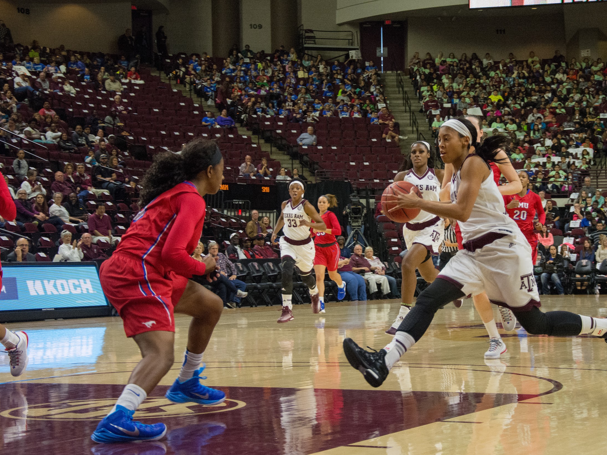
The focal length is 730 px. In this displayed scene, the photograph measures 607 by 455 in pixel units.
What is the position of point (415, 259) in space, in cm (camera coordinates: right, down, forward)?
(112, 32, 727)

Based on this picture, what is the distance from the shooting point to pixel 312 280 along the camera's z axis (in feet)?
34.9

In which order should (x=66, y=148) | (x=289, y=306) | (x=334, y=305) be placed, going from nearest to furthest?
1. (x=289, y=306)
2. (x=334, y=305)
3. (x=66, y=148)

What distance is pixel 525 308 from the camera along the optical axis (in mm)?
4180

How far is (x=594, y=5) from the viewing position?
1117 inches

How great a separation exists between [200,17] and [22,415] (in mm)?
28210

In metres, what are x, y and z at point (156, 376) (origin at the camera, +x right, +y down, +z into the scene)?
(-0.66, 0.67, 3.26)

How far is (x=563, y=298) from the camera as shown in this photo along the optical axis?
1381cm

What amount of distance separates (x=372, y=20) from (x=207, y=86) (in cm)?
822

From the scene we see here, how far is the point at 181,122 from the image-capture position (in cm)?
2197

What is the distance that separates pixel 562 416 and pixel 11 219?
401cm

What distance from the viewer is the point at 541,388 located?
417 cm

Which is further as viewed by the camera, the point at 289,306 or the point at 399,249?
the point at 399,249

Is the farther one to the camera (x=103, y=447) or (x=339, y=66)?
(x=339, y=66)

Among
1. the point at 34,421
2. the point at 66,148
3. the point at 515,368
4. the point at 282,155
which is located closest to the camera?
the point at 34,421

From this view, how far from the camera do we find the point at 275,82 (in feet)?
86.0

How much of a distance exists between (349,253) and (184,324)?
6.78 metres

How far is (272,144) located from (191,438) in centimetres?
2053

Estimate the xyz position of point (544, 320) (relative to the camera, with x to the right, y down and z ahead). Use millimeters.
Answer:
(1420, 548, 4248)

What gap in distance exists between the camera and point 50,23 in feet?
89.9

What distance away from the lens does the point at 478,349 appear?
617cm

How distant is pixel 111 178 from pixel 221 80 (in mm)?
11262

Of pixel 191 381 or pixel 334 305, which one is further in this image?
pixel 334 305
